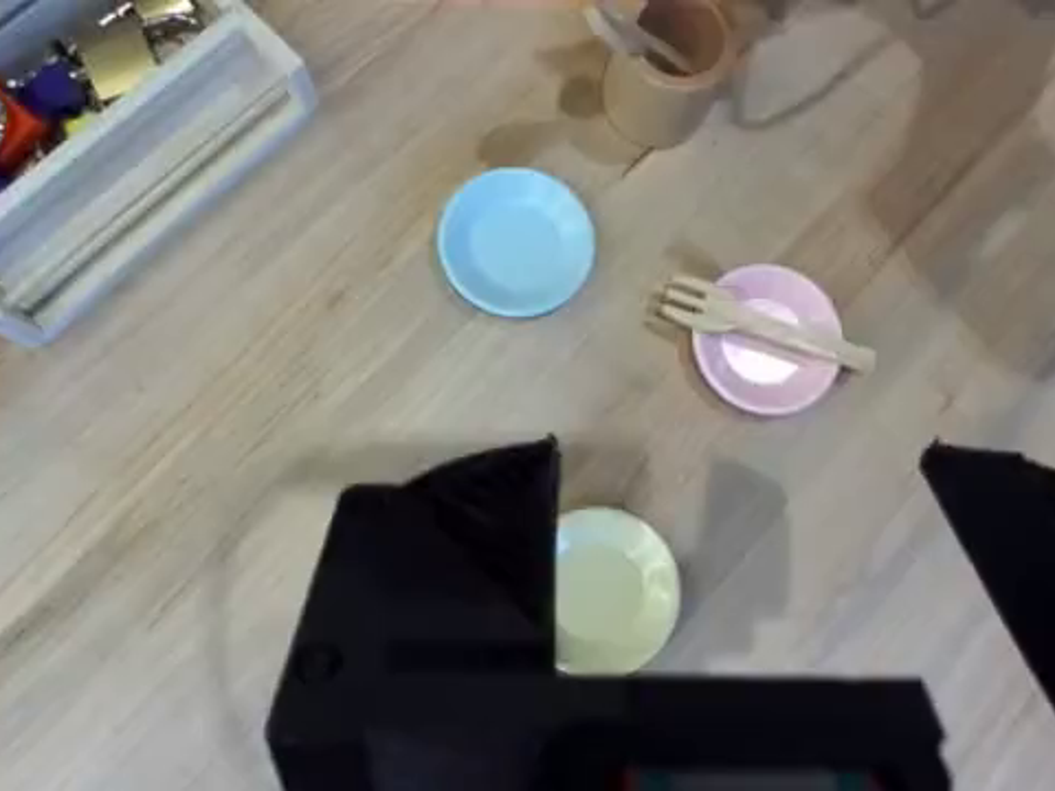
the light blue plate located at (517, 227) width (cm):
7.9
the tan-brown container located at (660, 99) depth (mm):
393
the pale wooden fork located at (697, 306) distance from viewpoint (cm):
40.4
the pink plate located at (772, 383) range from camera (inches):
16.3
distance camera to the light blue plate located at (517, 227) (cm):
41.5
